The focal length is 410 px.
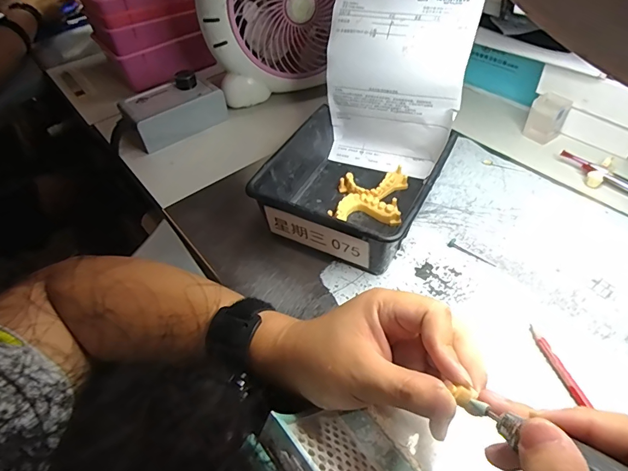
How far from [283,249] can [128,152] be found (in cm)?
29.4

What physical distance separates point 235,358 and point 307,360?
0.058 meters

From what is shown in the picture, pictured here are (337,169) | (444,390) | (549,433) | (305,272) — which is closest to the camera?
(549,433)

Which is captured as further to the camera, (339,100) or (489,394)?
(339,100)

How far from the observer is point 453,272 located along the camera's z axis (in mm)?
398

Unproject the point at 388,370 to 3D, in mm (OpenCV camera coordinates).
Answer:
(42, 78, 236)

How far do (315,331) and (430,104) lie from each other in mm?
284

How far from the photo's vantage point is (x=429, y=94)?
42.5cm

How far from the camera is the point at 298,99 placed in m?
0.659

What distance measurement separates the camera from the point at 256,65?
595 mm

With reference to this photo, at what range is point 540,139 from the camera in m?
0.530

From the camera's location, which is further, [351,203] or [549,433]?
[351,203]

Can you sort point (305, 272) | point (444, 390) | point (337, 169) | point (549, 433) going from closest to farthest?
point (549, 433) → point (444, 390) → point (305, 272) → point (337, 169)

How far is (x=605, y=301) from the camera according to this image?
364 mm

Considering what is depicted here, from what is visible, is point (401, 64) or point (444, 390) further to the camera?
point (401, 64)

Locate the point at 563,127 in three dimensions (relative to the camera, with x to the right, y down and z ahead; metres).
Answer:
(0.316, -0.137, 0.526)

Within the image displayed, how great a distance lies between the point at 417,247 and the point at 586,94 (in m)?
0.293

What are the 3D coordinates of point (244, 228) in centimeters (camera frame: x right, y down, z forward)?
(-7.5, -0.8, 43.9)

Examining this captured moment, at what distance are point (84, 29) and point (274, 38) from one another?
0.560 m

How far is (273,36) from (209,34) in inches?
3.52

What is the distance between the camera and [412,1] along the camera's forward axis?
1.349 feet

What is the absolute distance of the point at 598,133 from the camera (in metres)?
0.504

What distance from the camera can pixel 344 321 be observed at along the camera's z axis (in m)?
0.266
